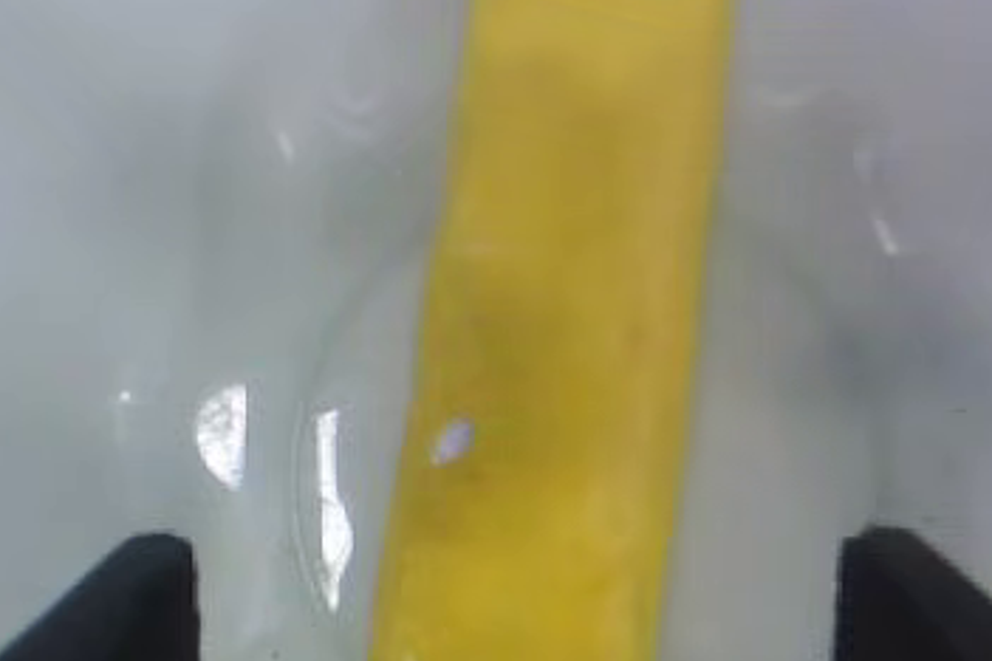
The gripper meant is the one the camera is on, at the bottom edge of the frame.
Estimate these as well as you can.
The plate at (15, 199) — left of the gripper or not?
yep

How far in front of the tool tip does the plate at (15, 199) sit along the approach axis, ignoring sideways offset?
0.079 meters

